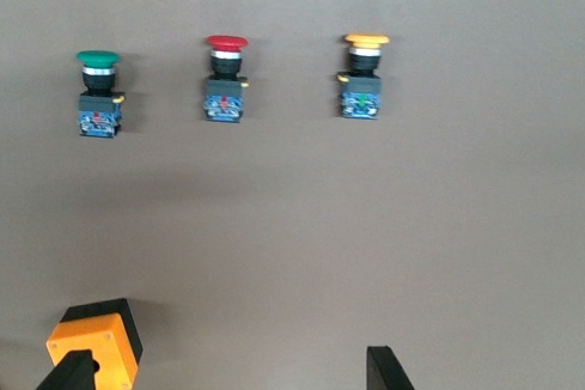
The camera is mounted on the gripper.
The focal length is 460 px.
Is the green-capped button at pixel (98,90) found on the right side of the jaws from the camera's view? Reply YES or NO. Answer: NO.
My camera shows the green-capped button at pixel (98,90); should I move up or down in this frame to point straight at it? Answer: Up.
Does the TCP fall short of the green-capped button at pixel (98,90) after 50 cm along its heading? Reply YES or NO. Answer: NO.
